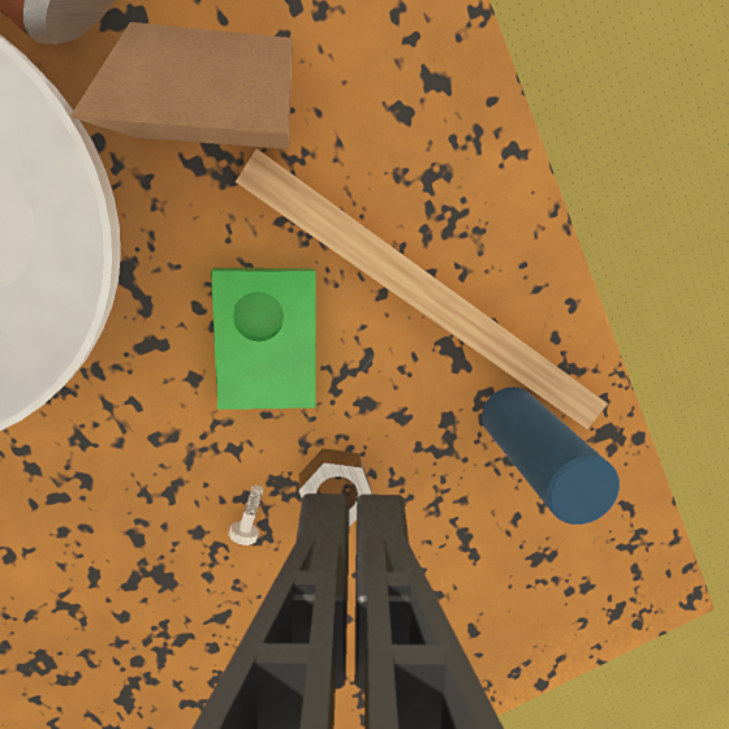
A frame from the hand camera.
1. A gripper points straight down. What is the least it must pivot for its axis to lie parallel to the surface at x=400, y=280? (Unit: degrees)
Roughly 90°.
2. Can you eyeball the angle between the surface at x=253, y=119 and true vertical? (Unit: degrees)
Roughly 30°.
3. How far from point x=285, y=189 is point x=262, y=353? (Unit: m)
Roughly 0.07 m.
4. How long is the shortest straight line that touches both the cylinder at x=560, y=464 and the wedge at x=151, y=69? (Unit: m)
Roughly 0.15 m.
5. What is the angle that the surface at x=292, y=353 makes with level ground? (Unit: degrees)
Roughly 0°.
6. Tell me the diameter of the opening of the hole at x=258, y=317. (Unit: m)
Roughly 0.02 m.
